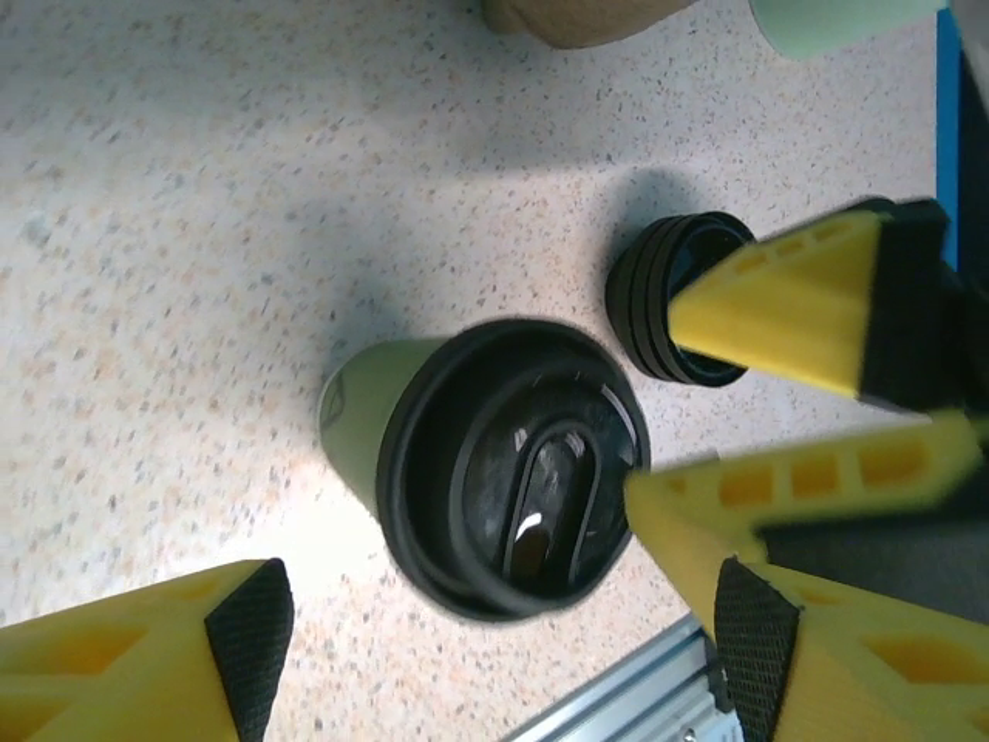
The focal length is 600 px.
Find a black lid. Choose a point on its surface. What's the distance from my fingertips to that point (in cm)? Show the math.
Where the fingertips would meet: at (502, 591), depth ~ 9.3 cm
Black lid: at (516, 436), depth ~ 15.2 cm
Ahead = object depth - fingertip depth = 15.2 - 9.3 = 5.9 cm
Right of the fingertips ~ 0.4 cm
Down from the fingertips ~ -1.7 cm
Total distance = sqrt(ahead**2 + right**2 + down**2) = sqrt(5.9**2 + 0.4**2 + (-1.7)**2) = 6.2 cm
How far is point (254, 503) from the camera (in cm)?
23.7
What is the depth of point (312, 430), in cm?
24.8
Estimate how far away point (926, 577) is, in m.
0.09
